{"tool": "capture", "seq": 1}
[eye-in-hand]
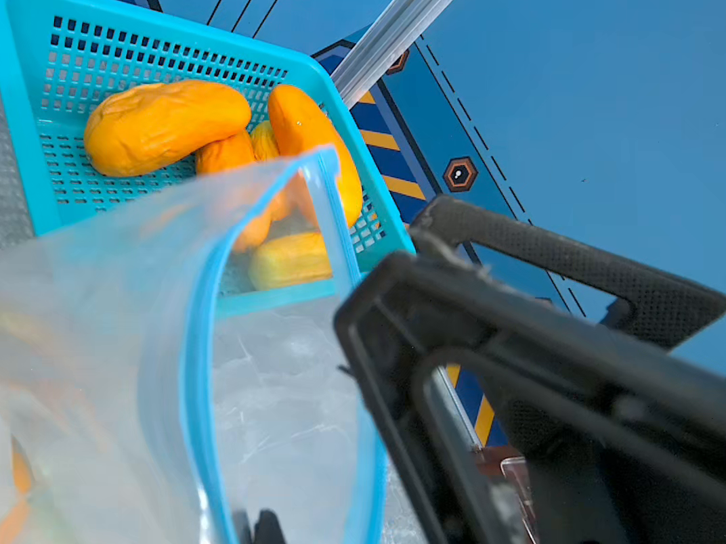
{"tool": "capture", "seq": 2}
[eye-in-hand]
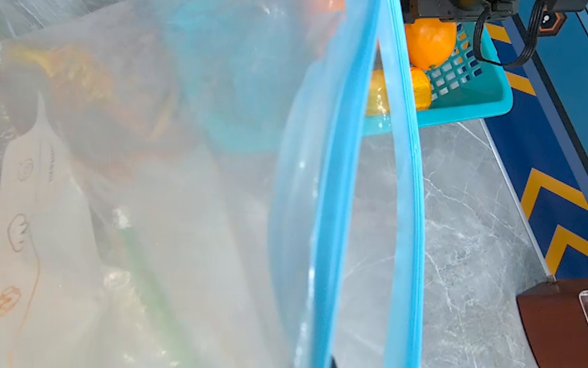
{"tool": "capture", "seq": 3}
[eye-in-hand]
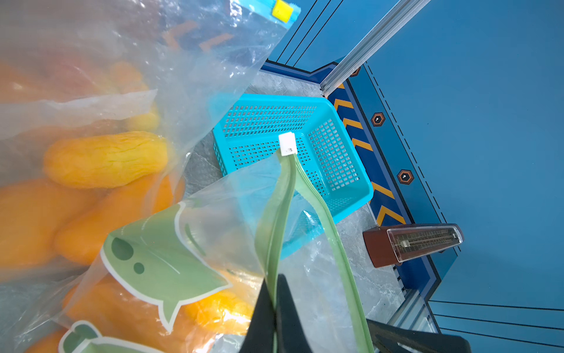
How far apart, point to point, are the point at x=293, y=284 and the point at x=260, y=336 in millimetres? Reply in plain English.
They're about 304 millimetres apart.
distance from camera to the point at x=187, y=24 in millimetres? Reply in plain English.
Maybe 120 millimetres.
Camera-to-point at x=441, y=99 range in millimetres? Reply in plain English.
That's 536 millimetres.
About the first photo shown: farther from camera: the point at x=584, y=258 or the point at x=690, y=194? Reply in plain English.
The point at x=690, y=194, I'd say.
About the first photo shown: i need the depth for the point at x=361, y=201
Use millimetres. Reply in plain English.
Around 472 millimetres.
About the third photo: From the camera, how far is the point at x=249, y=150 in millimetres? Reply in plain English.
Depth: 450 millimetres.
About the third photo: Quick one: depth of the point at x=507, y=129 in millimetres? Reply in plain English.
Estimated at 452 millimetres.
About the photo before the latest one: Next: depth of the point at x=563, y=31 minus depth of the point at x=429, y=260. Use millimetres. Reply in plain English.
The point at x=563, y=31 is farther by 99 millimetres.
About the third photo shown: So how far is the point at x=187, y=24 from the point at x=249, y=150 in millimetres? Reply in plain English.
That's roughly 332 millimetres.
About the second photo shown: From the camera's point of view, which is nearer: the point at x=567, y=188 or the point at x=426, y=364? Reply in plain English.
Going with the point at x=426, y=364.
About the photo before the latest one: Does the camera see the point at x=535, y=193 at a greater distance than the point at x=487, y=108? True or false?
true
